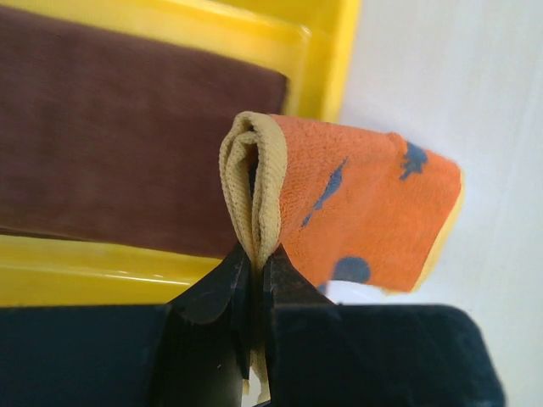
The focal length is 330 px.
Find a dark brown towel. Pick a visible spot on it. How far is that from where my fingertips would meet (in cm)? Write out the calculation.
Where the fingertips would meet: pixel (260, 244), depth ≈ 14.9 cm
Dark brown towel: pixel (115, 120), depth ≈ 23.4 cm
Ahead = object depth - fingertip depth = 23.4 - 14.9 = 8.5 cm
Right of the fingertips ≈ -10.6 cm
Down from the fingertips ≈ -7.8 cm
Straight-line distance = √(ahead² + right² + down²) = √(8.5² + (-10.6)² + (-7.8)²) = 15.7 cm
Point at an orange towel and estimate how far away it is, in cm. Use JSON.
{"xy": [361, 205], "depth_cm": 22.6}
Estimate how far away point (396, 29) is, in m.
0.28
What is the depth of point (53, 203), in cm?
23.3
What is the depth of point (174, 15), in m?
0.25
